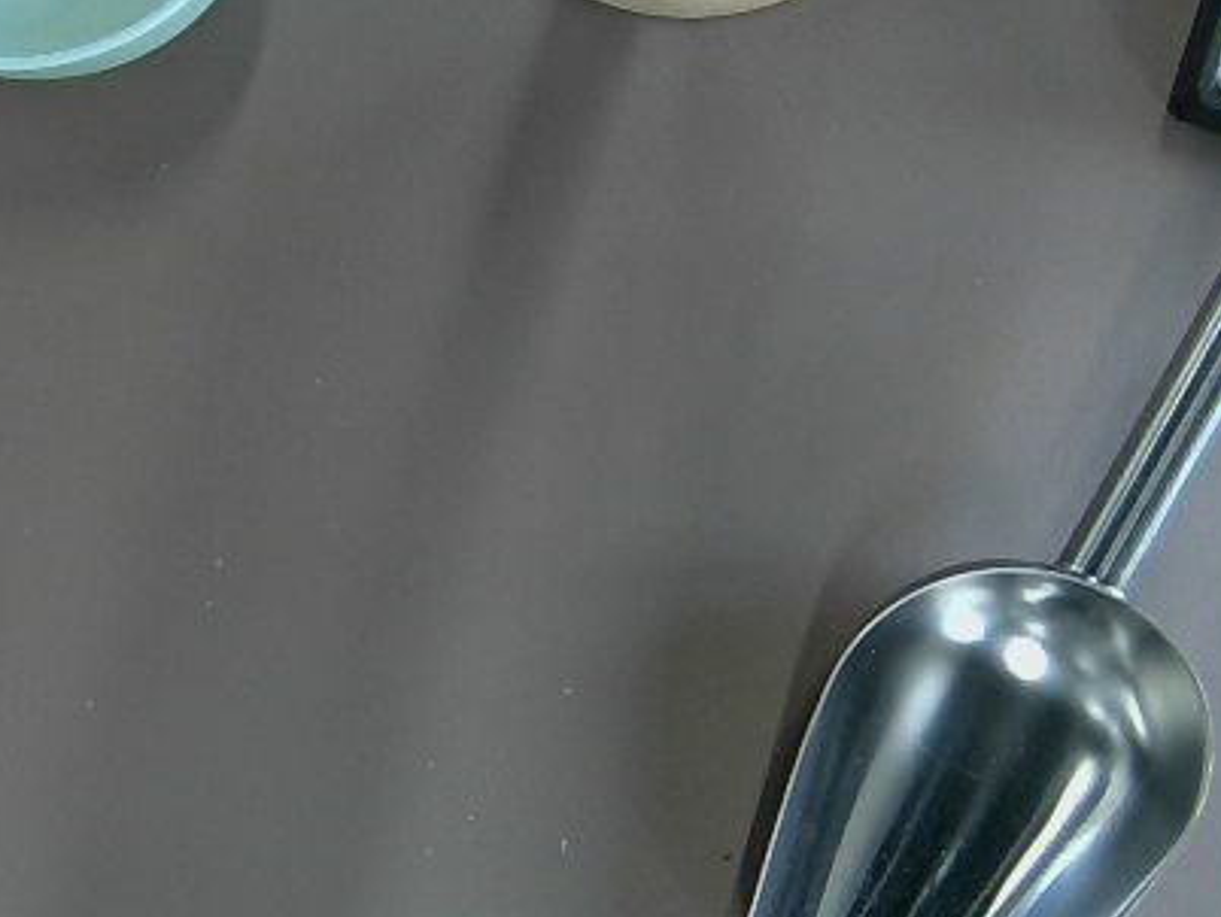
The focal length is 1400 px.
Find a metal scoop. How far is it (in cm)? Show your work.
Pixel: (1003, 760)
Edges: (960, 572), (1204, 783)
Apparent size = √((1204 − 960)² + (783 − 572)²) = 323 px
Physical size ≈ 8.0 cm
Depth = focal length × physical size / apparent size = 1400 × 8.0 / 323 = 34.7 cm
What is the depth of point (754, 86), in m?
0.41
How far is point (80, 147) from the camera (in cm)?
40.8
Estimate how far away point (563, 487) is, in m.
0.40
